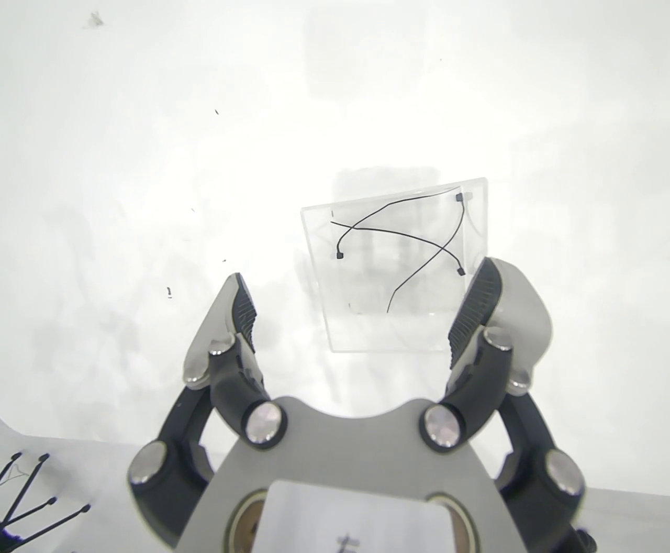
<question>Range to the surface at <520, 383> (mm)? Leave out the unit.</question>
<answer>72</answer>
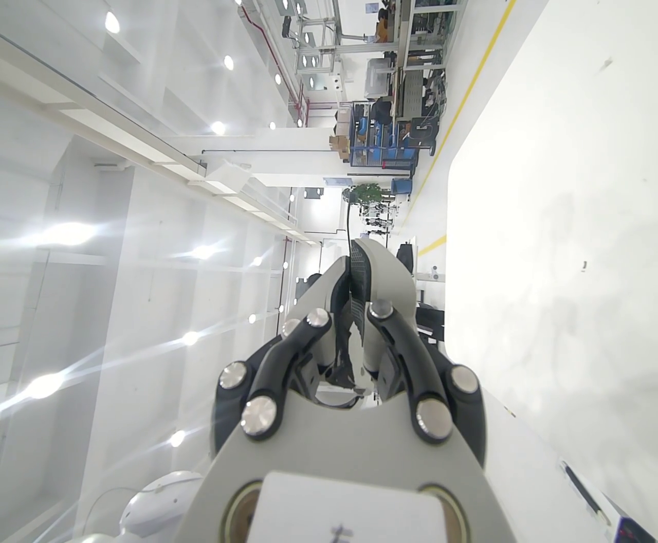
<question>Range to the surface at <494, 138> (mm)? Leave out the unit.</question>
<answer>458</answer>
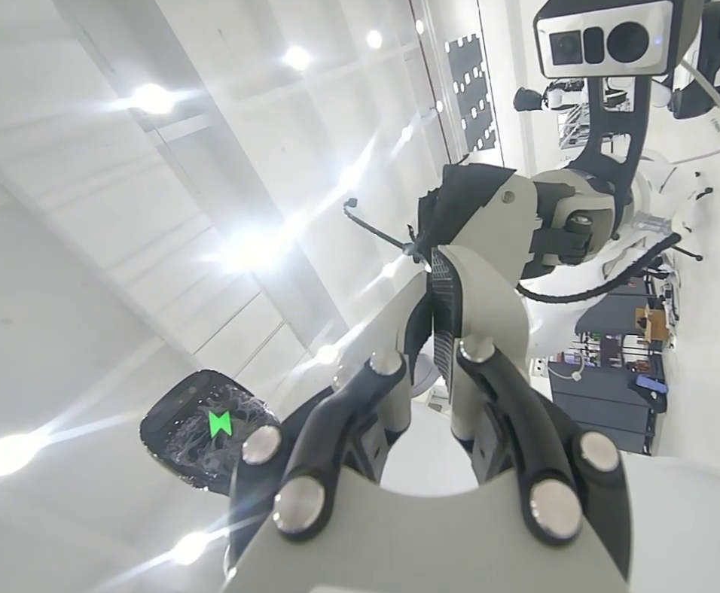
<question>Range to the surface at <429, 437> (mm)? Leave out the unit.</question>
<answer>444</answer>
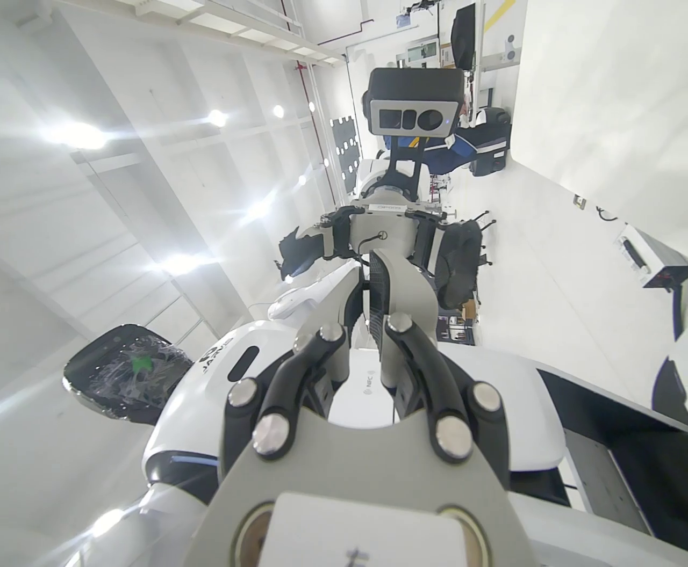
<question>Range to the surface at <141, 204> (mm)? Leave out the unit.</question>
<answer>3007</answer>
